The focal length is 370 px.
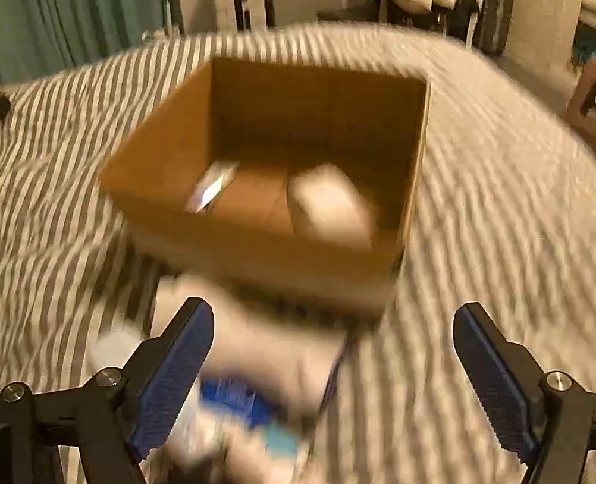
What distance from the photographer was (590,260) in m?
0.254

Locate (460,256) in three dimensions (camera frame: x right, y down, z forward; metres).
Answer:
(0.137, 0.014, 0.292)

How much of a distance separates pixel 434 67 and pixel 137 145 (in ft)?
1.609

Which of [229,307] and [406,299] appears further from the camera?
[406,299]

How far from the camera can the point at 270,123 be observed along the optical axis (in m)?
0.375

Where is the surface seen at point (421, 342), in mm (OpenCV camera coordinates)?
(88, 74, 249)

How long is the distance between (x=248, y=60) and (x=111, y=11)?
2.239m

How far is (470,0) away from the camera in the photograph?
108.9 centimetres

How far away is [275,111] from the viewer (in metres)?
0.360

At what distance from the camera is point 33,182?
378 millimetres

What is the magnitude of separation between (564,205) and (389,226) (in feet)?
0.625

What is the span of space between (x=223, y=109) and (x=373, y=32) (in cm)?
43.6

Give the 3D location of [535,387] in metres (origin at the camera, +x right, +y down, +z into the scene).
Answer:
(0.051, 0.034, 0.064)

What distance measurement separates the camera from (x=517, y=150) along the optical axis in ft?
1.199

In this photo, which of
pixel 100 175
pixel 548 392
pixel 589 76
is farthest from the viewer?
pixel 589 76

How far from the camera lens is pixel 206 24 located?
6.522ft

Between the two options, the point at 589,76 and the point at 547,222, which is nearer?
the point at 547,222

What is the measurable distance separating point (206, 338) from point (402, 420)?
0.563 feet

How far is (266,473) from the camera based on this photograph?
0.170m

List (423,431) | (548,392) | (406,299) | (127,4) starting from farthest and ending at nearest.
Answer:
(127,4) → (406,299) → (423,431) → (548,392)

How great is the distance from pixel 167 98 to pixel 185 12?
2163 mm

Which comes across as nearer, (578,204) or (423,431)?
(423,431)

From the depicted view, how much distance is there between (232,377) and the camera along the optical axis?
0.219 meters
